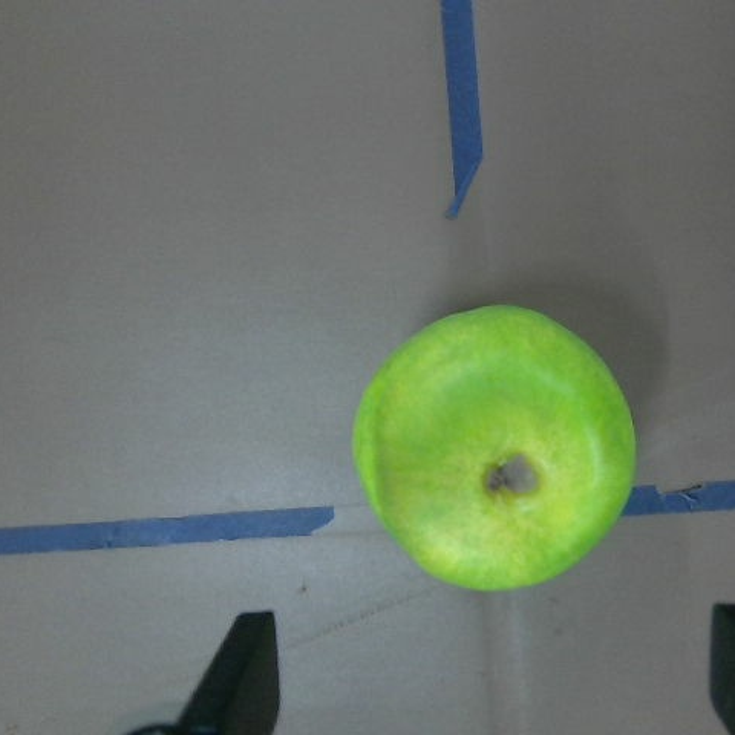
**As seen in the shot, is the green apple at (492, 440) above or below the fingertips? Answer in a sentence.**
In the shot, the green apple at (492, 440) is above the fingertips.

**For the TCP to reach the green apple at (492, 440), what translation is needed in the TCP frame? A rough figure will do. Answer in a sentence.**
To touch the green apple at (492, 440), the robot must shift its gripper 2 mm right, 37 mm up and 28 mm forward.

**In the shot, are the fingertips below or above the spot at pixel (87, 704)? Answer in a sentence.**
The fingertips appear above the spot at pixel (87, 704) in the shot.

